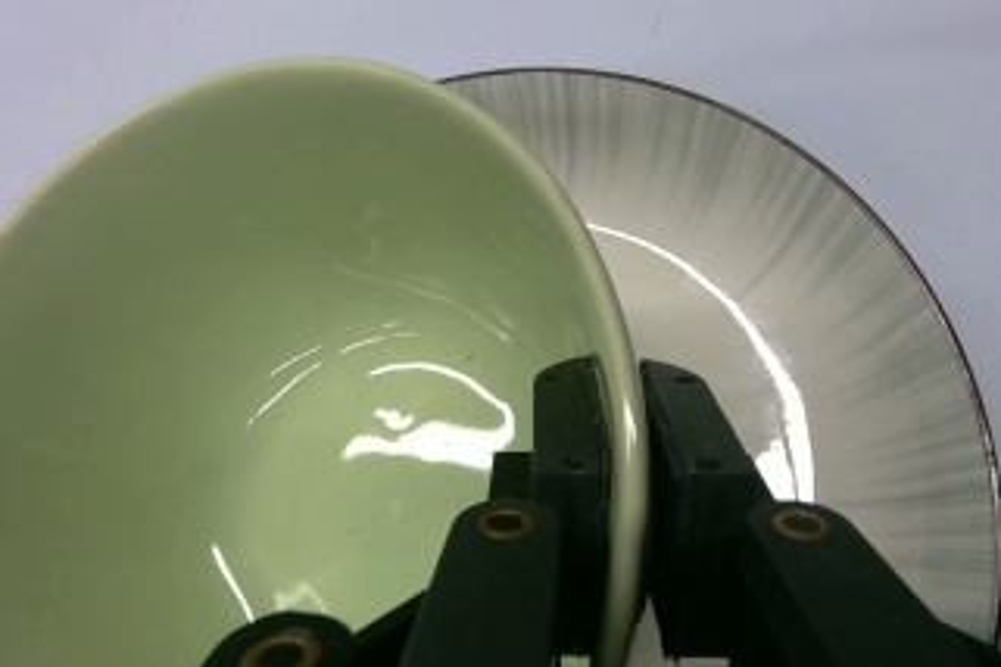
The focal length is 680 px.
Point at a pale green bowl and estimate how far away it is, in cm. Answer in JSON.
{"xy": [257, 388], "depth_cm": 13.2}
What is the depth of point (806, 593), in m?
0.057
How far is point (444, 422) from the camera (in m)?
0.133
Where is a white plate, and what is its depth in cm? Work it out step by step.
Location: (815, 328)
Endpoints: (547, 70), (998, 531)
Apparent size = √((998 - 547)² + (531 - 70)²) = 645 px
Actual size ≈ 12.1 cm
Distance = focal length × actual size / apparent size = 680 × 12.1 / 645 = 12.8 cm
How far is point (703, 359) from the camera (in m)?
0.144
